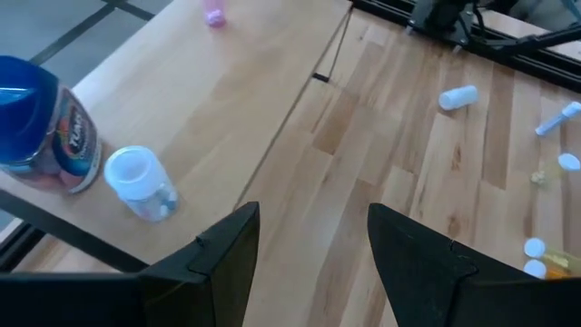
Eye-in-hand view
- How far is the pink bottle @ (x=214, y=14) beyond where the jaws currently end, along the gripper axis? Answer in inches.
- 11.0 in.
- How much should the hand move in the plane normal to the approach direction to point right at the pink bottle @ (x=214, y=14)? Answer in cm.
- Left: 10.1 cm and up: 10.5 cm.
